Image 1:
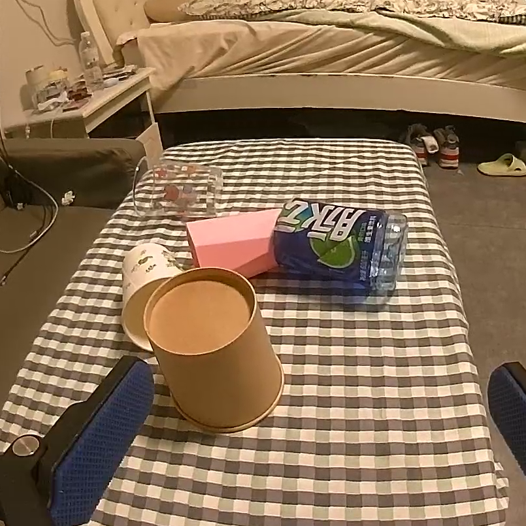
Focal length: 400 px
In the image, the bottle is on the right.
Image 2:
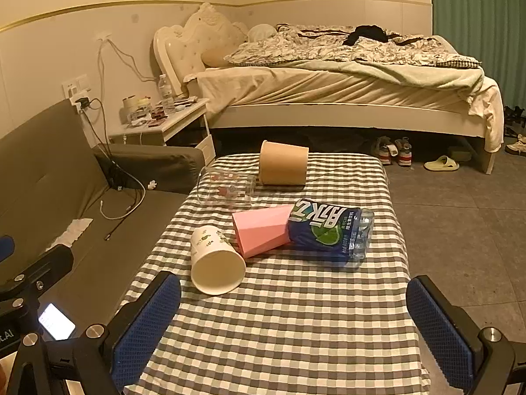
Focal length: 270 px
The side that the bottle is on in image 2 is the left.
